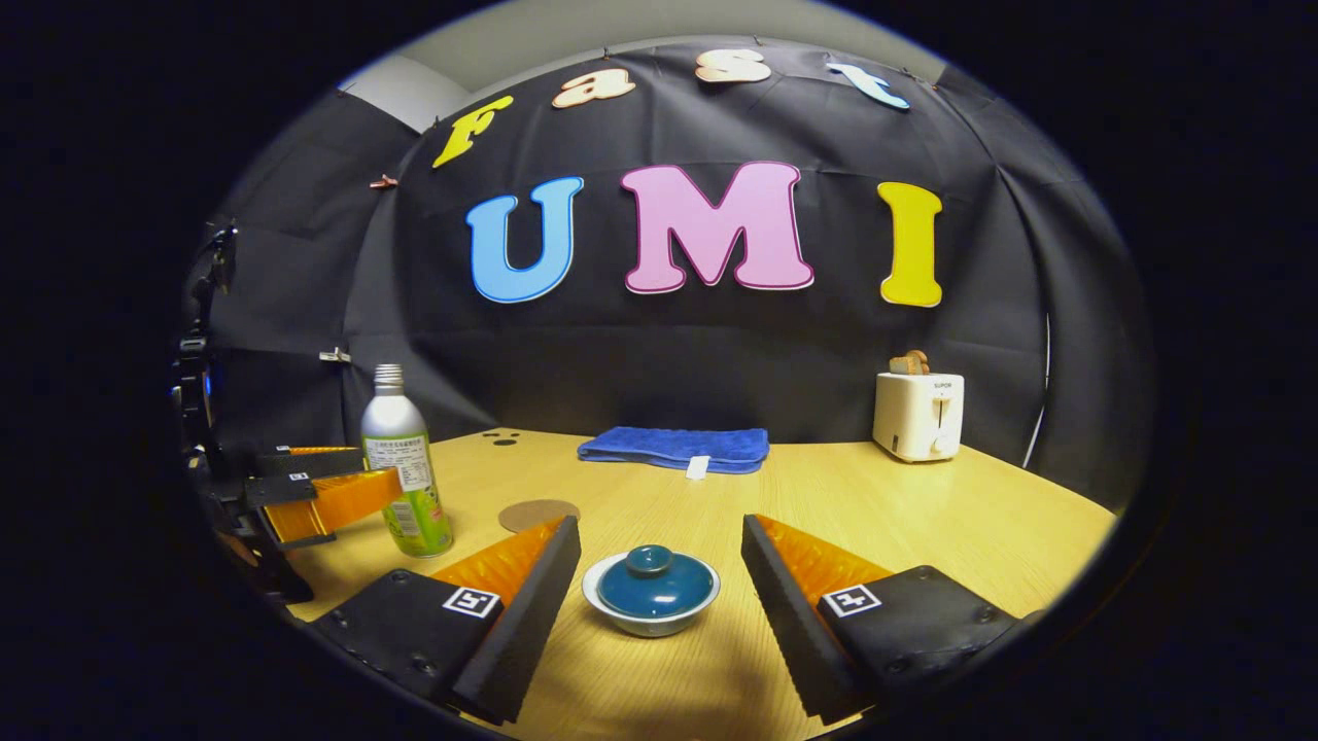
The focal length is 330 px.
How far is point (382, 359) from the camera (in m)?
0.669
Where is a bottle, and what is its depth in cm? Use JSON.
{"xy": [395, 438], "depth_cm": 19.1}
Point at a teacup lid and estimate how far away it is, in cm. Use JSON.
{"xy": [656, 583], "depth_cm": 14.6}
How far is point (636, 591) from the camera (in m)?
0.143
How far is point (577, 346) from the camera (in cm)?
73.4
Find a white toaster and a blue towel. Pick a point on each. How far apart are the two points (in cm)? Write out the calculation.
White toaster: at (917, 399), depth ≈ 44.7 cm
Blue towel: at (665, 449), depth ≈ 63.6 cm
Difference across the image ≈ 45.4 cm
Depth difference = 63.6 − 44.7 = 18.9 cm
Straight-line distance = √(difference across the image² + depth difference²) = √(45.4² + 18.9²) = 49.2 cm
